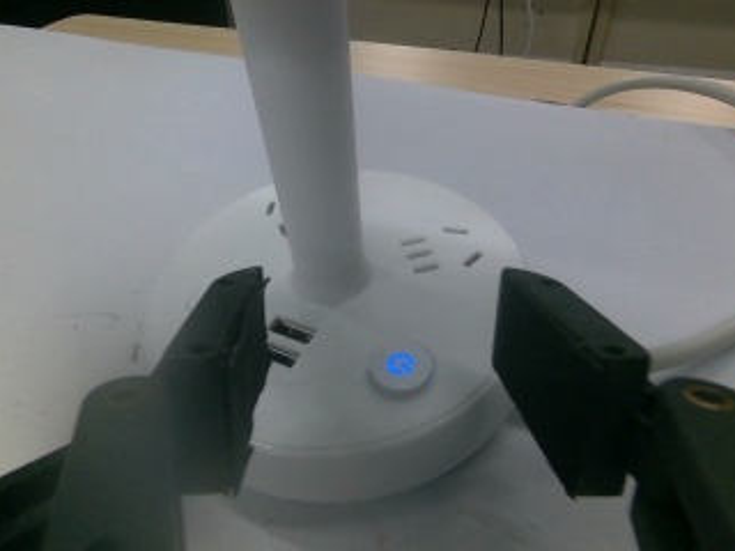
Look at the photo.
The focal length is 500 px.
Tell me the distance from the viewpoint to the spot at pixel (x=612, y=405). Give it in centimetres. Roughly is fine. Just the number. 7
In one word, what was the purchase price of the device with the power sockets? Indeterminable.
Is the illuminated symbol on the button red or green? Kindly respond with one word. Blue.
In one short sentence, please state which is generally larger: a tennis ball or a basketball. A basketball is larger than a tennis ball.
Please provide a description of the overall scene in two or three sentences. A white, round device with power sockets, USB ports and an upright post stands on a pale tabletop. A button on its base displays an illuminated blue power symbol, and a light-coloured cable curves across the right side. Two dark gripper jaws extend into view on either side of the base.
